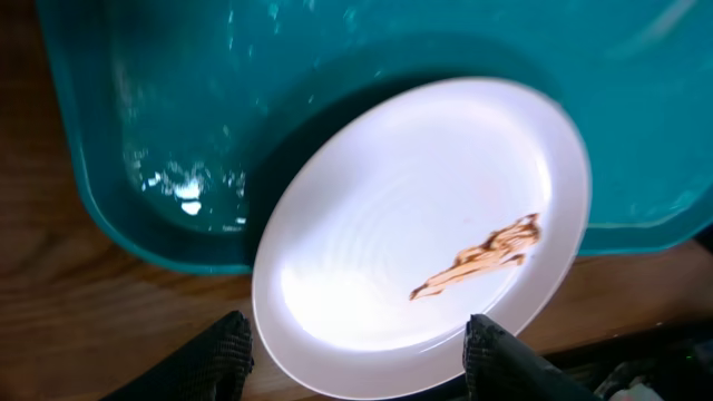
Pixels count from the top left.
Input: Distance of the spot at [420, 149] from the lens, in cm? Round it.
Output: I'd say 18 cm.
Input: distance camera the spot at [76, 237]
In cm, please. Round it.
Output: The camera is 16 cm from the spot at [76, 237].
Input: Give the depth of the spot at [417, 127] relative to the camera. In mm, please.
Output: 172 mm from the camera.
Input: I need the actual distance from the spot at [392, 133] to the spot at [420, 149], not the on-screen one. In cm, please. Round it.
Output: Best guess: 2 cm.
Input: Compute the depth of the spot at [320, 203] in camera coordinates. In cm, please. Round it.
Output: The depth is 18 cm.
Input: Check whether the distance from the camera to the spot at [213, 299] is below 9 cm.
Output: no
